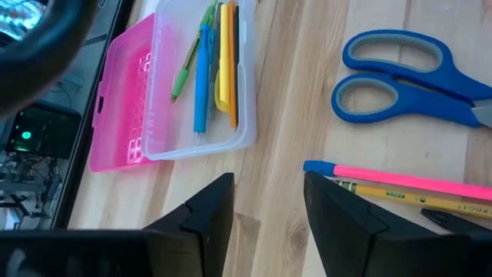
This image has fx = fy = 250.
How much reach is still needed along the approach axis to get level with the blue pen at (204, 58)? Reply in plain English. That'd be 7.8 in.
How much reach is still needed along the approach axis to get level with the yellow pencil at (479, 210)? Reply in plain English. That'd be 0.9 in.
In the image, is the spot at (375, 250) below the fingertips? Yes.
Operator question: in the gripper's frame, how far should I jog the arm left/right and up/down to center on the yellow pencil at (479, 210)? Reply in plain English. Go 4.8 in right and 1.2 in down.
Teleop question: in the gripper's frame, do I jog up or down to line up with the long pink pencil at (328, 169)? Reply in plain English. The gripper should go down.
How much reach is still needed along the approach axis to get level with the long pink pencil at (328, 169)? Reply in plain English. That'd be 2.9 in.
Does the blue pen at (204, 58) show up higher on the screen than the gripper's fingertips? Yes.
